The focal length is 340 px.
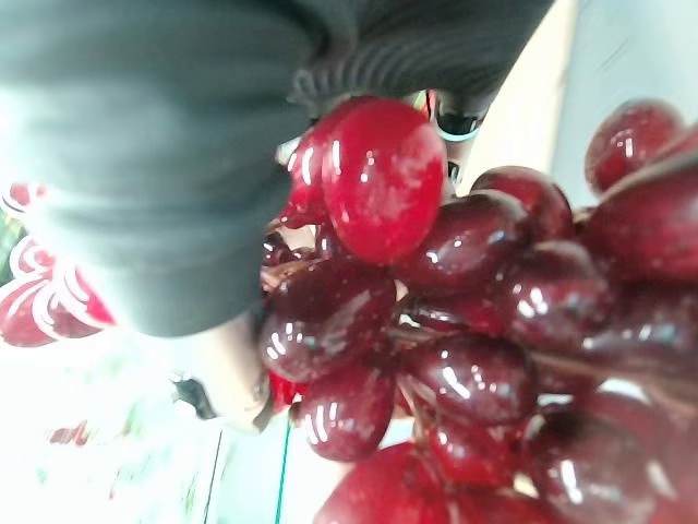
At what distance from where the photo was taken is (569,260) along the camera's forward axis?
0.07m

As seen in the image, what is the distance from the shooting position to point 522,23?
2.51 inches

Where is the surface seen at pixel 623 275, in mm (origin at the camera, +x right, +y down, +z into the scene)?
(55, -1, 66)

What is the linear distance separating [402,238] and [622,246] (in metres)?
0.04

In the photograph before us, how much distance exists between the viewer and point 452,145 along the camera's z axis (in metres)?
0.13

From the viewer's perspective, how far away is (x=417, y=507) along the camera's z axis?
81mm

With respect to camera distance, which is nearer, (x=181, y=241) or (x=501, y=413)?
(x=181, y=241)

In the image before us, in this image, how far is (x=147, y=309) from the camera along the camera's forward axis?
0.06 metres

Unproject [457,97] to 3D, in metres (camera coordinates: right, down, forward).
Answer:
(0.032, -0.047, 0.089)

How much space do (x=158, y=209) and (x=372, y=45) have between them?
0.159 feet

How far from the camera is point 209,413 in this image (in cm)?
8.7

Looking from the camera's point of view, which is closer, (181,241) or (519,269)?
(181,241)

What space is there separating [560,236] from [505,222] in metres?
0.01

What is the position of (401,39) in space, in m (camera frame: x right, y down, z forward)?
(0.013, -0.044, 0.064)

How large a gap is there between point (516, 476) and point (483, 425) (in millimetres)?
17

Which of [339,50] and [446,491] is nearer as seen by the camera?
[339,50]

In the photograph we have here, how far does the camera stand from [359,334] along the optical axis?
0.08m

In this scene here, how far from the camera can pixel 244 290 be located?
6.7 centimetres

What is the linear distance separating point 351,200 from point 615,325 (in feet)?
0.19

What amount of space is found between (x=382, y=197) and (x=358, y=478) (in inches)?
2.72

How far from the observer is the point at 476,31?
2.53 inches
